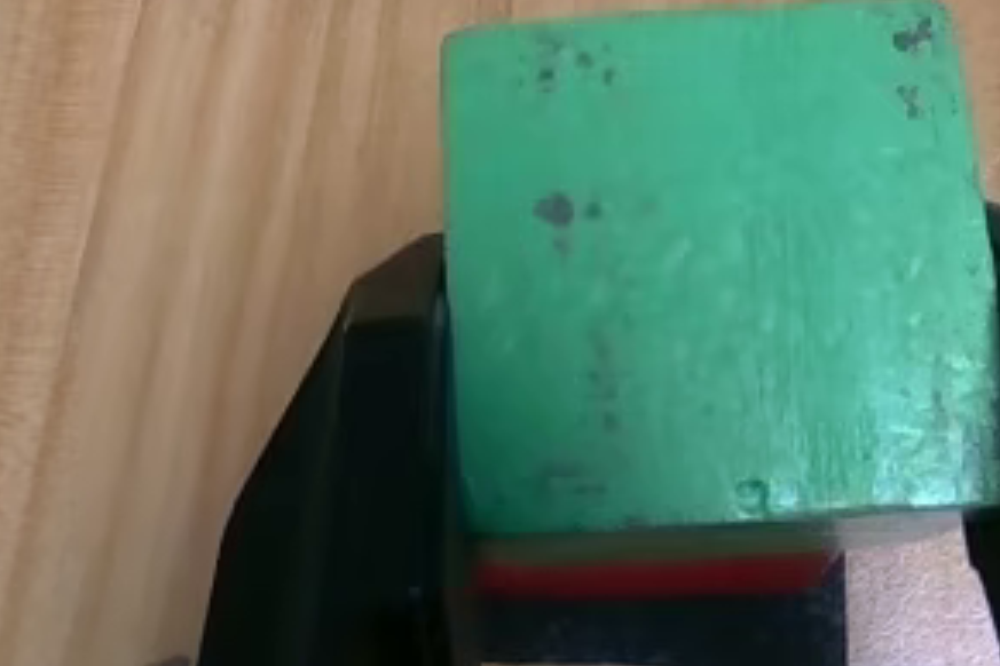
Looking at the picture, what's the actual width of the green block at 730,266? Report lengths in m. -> About 0.040m across.
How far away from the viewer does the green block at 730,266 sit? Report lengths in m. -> 0.100m, roughly.
